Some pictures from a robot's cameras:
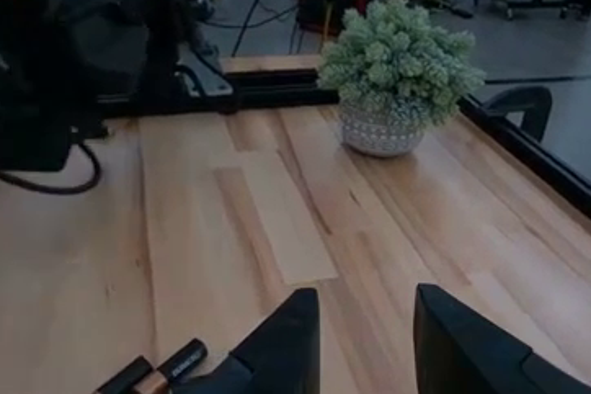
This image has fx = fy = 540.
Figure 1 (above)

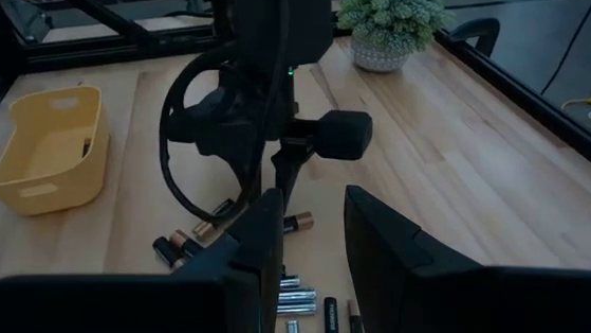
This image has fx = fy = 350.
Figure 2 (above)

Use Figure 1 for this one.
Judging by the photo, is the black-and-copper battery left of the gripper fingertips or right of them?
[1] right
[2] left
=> 2
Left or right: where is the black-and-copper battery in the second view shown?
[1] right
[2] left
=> 2
